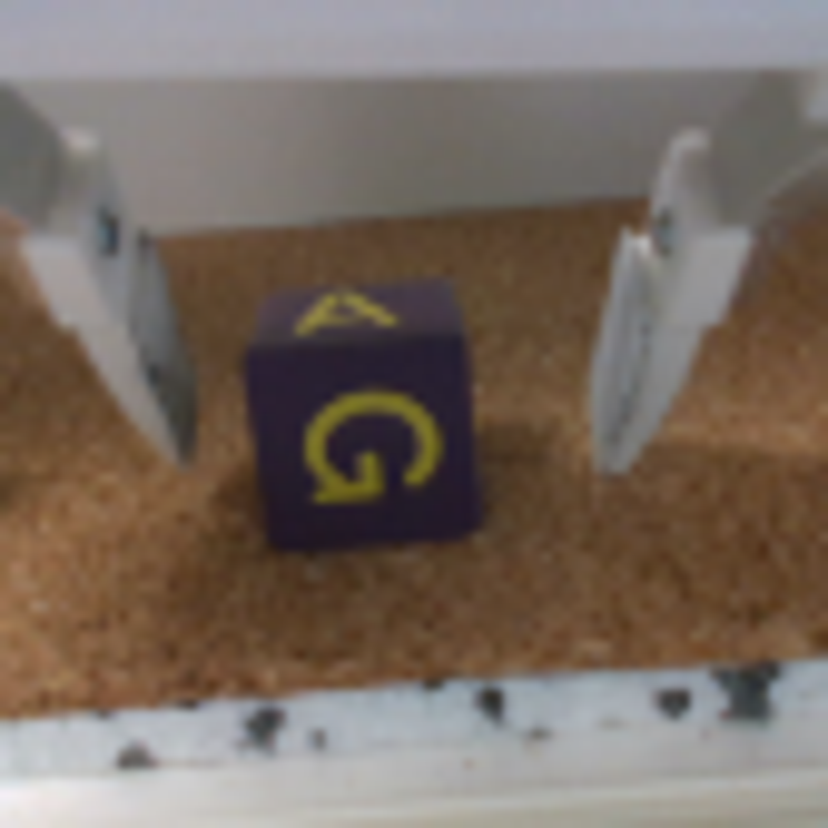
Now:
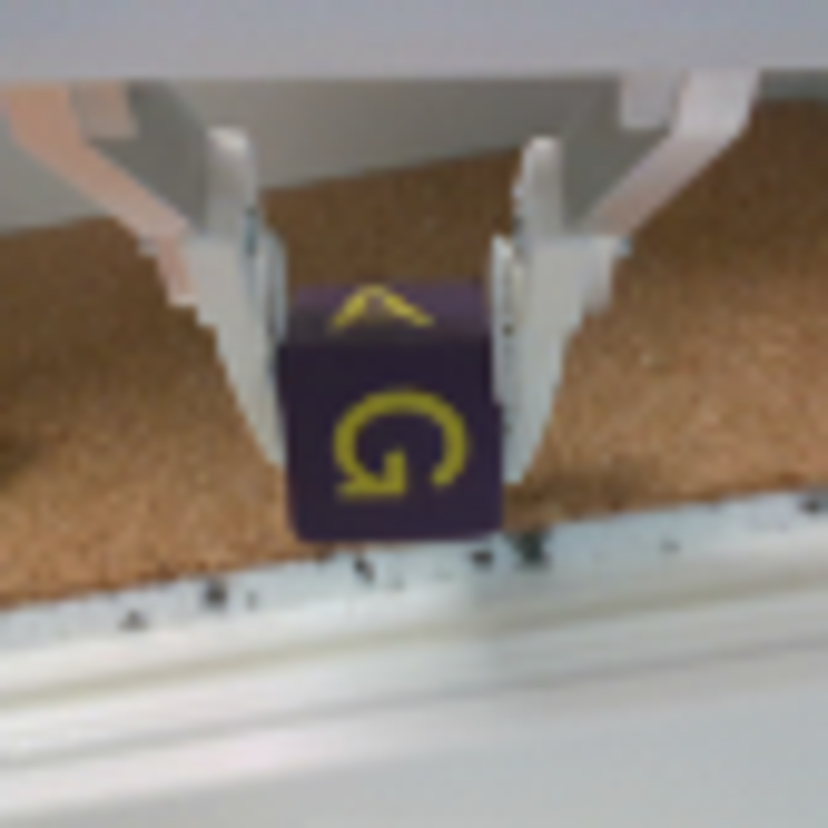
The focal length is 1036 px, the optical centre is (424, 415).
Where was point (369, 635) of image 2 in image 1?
[500, 817]
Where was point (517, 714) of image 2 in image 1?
out of view
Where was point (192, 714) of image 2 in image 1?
out of view
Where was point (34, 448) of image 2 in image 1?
[13, 487]
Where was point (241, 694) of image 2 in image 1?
out of view
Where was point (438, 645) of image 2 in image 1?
out of view
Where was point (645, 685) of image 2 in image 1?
out of view
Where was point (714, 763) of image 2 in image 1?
out of view
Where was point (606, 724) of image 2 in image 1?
out of view
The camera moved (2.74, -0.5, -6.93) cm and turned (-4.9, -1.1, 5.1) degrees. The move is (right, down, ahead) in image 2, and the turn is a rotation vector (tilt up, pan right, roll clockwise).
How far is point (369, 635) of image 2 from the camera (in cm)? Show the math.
Same point in image 1: (500, 817)
Lens distortion: small
With the camera's turn undone = (500, 817) rotated by (4.9, 1.1, -5.1) degrees = (548, 710)
Shift in x = 548 - 369 = 179 px
Pixels from centre = 548 - 424 = 124 px
Depth = (focal length × move right - pixels from centre × move ahead) / shift = (1036 × 2.74 - 124 × (-6.93)) / 179 = (2838.64 - (-859.32)) / 179 = 3697.96 / 179 = 20.7 cm
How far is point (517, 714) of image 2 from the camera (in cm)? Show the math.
Same point in image 1: out of view, so can't triangulate
Depth by eye ≈ 18.4 cm
